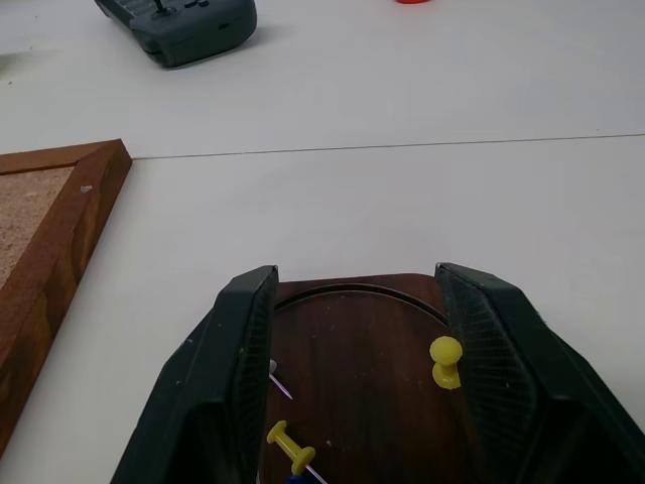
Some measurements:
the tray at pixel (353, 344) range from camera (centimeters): 14
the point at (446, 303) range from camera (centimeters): 10
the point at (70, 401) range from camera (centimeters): 13
